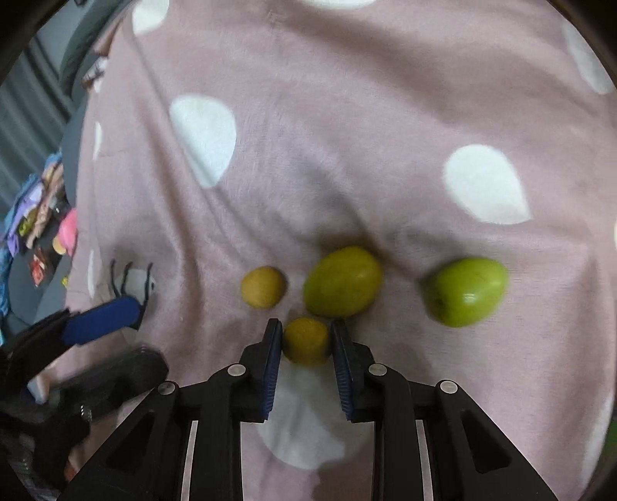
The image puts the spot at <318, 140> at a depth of 5.4 inches.
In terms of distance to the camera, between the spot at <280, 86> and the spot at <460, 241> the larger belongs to the spot at <280, 86>.
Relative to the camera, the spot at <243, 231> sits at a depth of 6.6 inches.
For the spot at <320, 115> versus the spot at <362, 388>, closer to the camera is the spot at <362, 388>.
